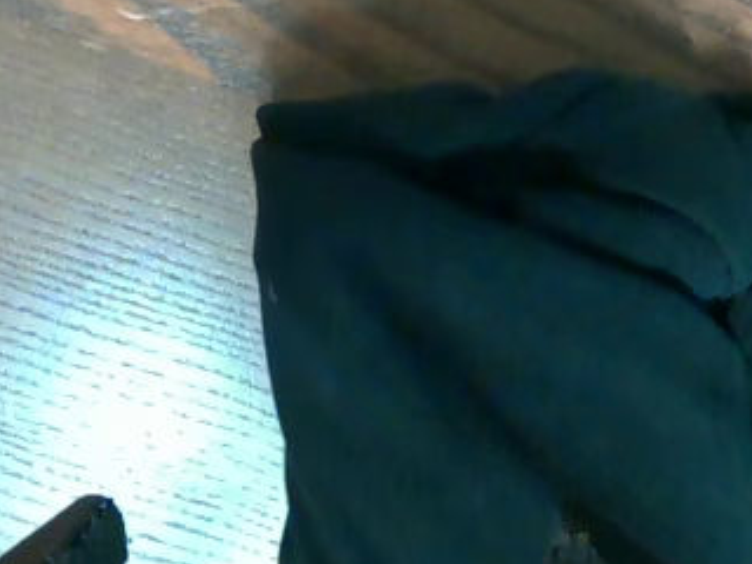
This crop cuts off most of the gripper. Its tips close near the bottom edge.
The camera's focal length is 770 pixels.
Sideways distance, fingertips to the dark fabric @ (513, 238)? right: 4.3 centimeters
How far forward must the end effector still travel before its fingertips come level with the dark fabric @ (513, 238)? 8.7 centimeters
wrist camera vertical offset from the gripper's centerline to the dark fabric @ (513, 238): up: 0.2 centimeters
